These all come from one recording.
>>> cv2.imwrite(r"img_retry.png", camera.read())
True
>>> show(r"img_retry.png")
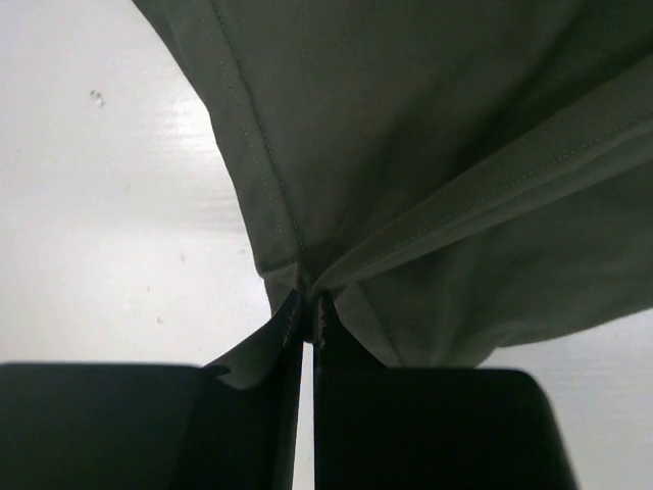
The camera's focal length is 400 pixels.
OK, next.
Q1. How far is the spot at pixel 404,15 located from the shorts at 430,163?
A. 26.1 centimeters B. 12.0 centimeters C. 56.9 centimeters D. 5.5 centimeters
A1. D. 5.5 centimeters

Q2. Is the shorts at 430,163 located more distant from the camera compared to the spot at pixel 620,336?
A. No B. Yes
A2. A. No

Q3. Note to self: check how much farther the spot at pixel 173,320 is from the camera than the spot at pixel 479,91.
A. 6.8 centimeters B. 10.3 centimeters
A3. A. 6.8 centimeters

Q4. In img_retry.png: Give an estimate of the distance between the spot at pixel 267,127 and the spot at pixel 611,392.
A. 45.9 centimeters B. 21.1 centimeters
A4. B. 21.1 centimeters

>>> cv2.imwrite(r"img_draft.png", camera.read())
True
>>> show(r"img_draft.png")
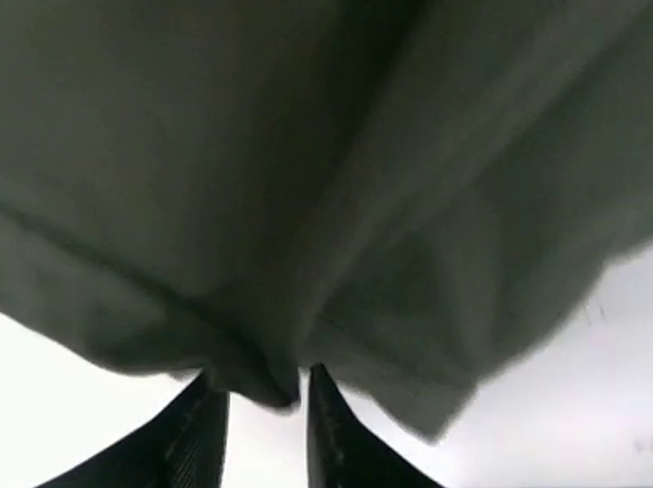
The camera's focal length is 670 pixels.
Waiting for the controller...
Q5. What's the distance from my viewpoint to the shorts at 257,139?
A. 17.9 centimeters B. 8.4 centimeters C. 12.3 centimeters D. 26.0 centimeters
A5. C. 12.3 centimeters

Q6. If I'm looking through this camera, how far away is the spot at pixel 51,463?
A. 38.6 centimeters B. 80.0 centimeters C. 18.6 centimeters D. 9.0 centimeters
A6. C. 18.6 centimeters

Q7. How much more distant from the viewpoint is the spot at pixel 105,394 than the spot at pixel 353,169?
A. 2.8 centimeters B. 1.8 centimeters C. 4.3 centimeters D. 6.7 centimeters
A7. C. 4.3 centimeters

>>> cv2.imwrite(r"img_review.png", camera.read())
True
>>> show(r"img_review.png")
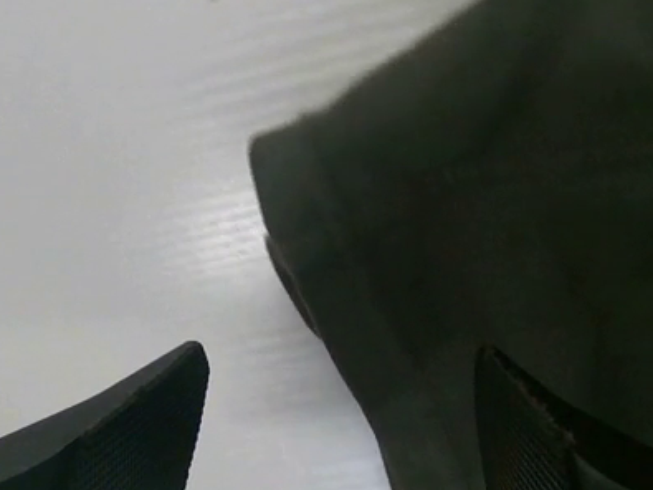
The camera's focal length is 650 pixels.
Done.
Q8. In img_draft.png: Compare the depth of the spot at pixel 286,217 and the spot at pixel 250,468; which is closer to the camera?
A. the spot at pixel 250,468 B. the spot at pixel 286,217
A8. B. the spot at pixel 286,217

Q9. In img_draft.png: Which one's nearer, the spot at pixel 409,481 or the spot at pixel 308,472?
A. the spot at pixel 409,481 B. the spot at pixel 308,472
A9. A. the spot at pixel 409,481

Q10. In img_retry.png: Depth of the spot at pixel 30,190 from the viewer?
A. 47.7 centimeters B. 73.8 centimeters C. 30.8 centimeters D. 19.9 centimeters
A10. D. 19.9 centimeters

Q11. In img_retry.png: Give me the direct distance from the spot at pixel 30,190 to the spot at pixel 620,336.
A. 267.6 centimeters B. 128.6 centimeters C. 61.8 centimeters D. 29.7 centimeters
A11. D. 29.7 centimeters

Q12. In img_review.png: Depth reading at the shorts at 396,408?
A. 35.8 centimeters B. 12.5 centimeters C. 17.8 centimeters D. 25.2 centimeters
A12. C. 17.8 centimeters

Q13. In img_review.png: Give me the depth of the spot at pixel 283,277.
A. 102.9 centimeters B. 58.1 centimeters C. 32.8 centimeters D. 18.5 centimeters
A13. D. 18.5 centimeters

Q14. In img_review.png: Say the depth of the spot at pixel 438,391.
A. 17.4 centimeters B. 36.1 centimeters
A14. A. 17.4 centimeters

